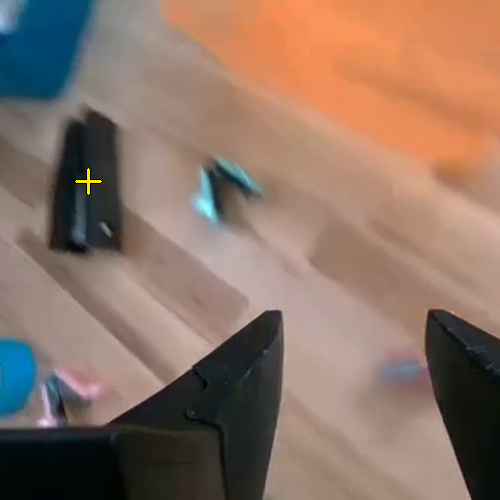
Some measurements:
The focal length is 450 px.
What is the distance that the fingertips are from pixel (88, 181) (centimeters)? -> Close to 31.9 cm.
